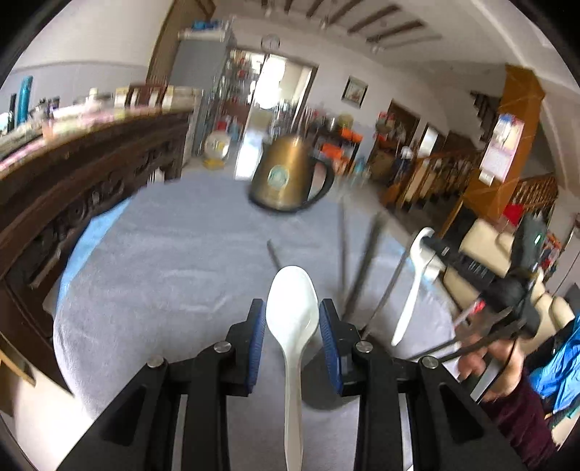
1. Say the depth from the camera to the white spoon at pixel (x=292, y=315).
12.1 centimetres
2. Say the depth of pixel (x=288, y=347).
11.0 centimetres
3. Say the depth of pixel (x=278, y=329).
11.7 centimetres
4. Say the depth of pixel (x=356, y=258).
54.2 centimetres
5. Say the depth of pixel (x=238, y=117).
386.0 centimetres
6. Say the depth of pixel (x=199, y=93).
185.3 centimetres
